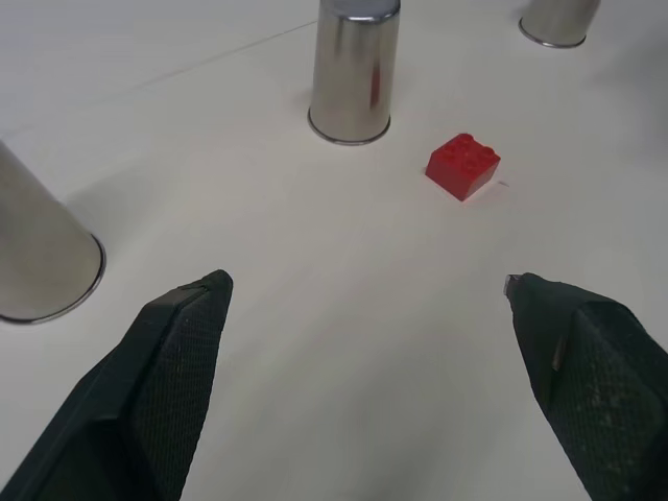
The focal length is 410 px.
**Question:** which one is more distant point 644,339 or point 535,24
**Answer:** I think point 535,24.

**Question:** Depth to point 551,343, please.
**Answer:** Its depth is about 79 mm.

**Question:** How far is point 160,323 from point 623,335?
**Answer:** Approximately 76 mm.

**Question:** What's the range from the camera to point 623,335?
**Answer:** Maybe 65 mm.

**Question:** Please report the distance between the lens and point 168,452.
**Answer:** 65 mm from the camera.

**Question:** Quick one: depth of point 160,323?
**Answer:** 69 mm from the camera.

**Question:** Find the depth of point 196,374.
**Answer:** It's roughly 78 mm from the lens.

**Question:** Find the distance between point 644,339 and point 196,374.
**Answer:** roughly 77 mm

